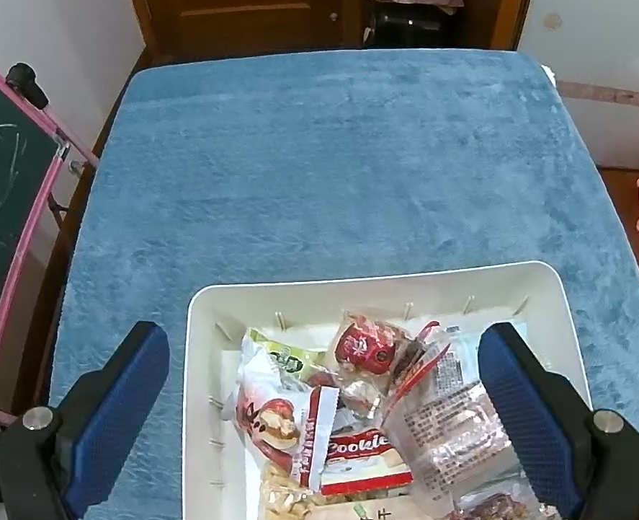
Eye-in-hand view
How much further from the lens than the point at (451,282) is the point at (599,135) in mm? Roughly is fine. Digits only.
821
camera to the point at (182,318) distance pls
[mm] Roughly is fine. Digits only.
429
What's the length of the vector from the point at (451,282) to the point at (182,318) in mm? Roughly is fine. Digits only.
260
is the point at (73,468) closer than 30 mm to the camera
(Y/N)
N
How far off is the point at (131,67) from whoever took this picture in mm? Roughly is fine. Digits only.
1542
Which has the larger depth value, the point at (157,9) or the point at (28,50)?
point at (157,9)
